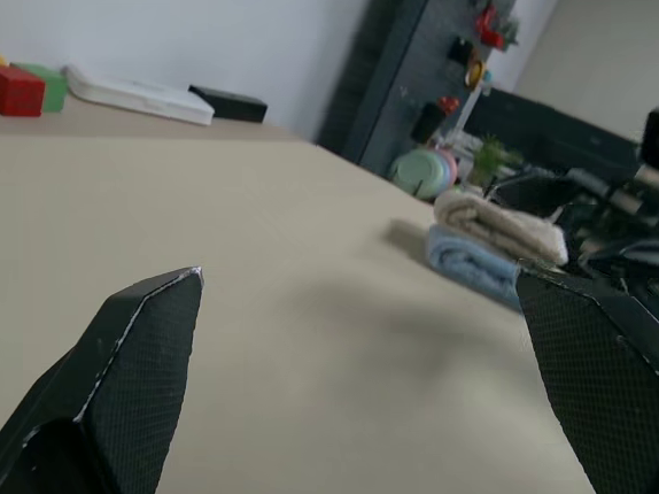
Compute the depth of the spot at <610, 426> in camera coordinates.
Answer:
71 millimetres
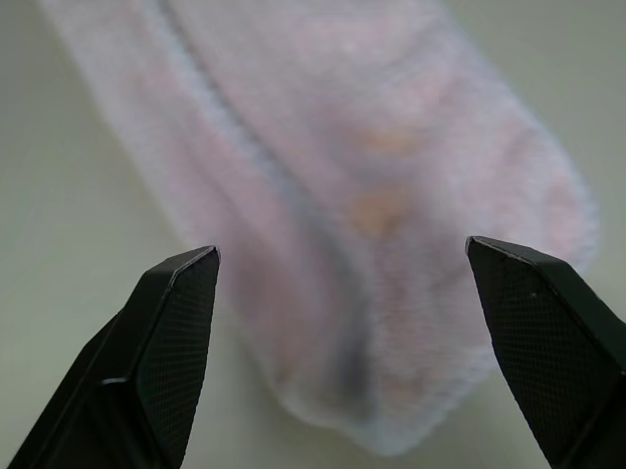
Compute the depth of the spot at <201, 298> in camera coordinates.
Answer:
88 millimetres
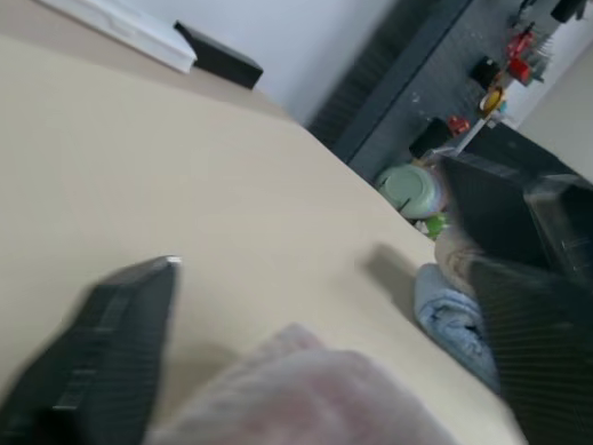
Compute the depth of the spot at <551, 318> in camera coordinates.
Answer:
75 millimetres
